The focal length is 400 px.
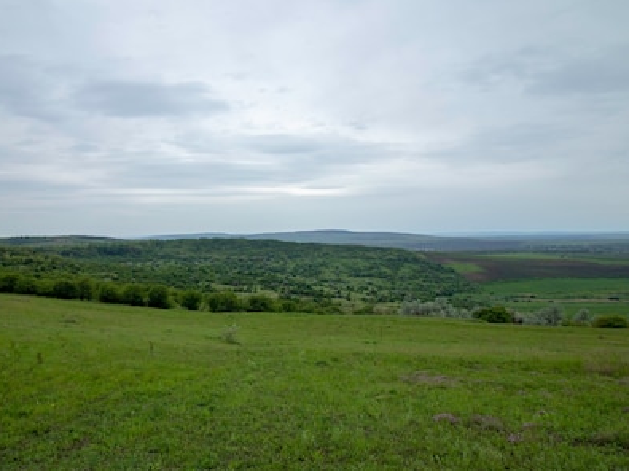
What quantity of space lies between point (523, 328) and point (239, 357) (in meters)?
35.5

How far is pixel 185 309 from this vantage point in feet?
196

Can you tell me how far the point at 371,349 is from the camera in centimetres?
2743

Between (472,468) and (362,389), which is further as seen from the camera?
(362,389)

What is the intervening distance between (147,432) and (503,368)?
57.7 ft

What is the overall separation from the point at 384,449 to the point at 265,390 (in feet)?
21.4

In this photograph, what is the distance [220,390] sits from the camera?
15.7 metres

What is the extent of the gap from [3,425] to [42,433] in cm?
149

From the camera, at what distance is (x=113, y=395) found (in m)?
14.3

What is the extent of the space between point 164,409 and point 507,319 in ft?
181

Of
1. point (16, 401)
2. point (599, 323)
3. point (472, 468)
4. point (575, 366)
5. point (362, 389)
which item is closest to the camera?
point (472, 468)

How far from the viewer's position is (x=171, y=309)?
56.3 m

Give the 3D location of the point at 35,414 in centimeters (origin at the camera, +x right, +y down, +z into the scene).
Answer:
(-932, 601, 1214)

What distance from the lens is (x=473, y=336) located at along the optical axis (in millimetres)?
39354

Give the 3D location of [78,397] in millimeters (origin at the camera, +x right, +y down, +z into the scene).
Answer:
(-8827, 6059, 13798)

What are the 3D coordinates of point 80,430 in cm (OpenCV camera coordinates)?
(-722, 601, 1138)

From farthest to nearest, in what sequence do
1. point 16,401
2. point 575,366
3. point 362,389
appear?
point 575,366, point 362,389, point 16,401

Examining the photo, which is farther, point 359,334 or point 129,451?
point 359,334

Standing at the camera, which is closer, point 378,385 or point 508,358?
point 378,385

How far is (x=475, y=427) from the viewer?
12799 millimetres

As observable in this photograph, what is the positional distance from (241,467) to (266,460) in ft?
2.19

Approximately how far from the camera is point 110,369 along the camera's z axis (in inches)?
674

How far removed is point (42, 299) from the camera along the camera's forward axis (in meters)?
47.8
